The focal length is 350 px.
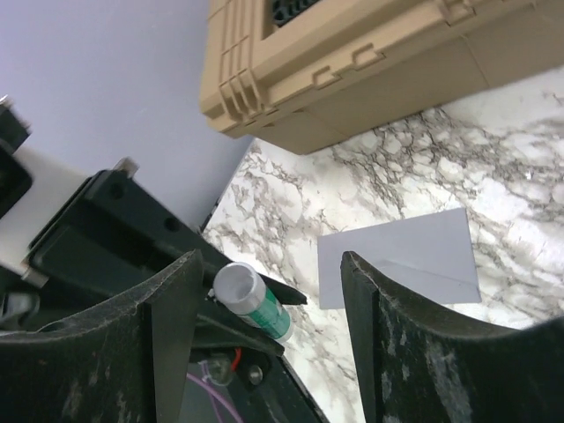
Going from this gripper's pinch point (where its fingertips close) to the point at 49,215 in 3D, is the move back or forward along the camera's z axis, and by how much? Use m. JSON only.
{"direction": "forward", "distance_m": 0.027}

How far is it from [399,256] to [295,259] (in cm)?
18.1

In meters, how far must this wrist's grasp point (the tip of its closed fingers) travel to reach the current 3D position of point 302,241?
0.426

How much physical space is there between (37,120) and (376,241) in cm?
55.8

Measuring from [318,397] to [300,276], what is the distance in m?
0.178

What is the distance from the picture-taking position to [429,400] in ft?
0.209

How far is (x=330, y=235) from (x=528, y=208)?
0.260 metres

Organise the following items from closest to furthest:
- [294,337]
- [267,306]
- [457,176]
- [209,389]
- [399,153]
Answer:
1. [267,306]
2. [457,176]
3. [399,153]
4. [294,337]
5. [209,389]

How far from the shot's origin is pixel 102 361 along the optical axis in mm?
68

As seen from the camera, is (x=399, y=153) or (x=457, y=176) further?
(x=399, y=153)

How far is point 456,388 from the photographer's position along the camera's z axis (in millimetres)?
56

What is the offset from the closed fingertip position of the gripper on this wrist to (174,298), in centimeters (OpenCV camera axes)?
(-2.9, 0.8, -3.8)

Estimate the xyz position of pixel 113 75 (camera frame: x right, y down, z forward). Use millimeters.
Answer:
(-283, -229, 565)

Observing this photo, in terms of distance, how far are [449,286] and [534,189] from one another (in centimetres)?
14.0

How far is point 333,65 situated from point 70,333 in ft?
1.132

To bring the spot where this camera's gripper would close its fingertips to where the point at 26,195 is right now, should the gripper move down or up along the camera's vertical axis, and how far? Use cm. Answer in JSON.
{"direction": "up", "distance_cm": 2.9}

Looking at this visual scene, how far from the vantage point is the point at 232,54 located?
427 millimetres

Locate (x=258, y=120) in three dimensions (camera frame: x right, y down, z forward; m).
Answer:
(-0.033, -0.120, 0.443)

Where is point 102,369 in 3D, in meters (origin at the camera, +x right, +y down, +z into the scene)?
(-0.036, 0.031, 0.068)

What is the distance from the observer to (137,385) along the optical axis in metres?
0.083

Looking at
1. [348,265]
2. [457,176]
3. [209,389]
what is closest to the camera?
[348,265]

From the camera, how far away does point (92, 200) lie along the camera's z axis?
169 mm

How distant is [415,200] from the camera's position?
456mm

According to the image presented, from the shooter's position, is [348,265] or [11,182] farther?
[11,182]

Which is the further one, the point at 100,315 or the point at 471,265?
the point at 471,265

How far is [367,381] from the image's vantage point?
10.3 centimetres

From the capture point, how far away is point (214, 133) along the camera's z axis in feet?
2.351
